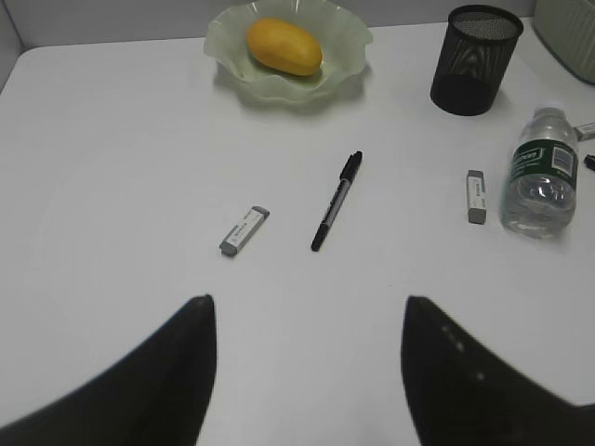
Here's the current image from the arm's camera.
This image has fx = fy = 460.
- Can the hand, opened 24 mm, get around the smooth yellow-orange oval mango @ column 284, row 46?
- no
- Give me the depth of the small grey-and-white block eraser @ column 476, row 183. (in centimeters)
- 46.8 cm
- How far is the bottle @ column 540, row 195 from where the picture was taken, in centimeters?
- 40.7 cm
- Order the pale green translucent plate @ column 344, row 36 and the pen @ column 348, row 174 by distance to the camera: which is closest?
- the pen
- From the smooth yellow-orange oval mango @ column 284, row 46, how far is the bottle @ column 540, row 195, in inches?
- 13.5 in
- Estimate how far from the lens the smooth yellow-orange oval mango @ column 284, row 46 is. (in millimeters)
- 574 mm
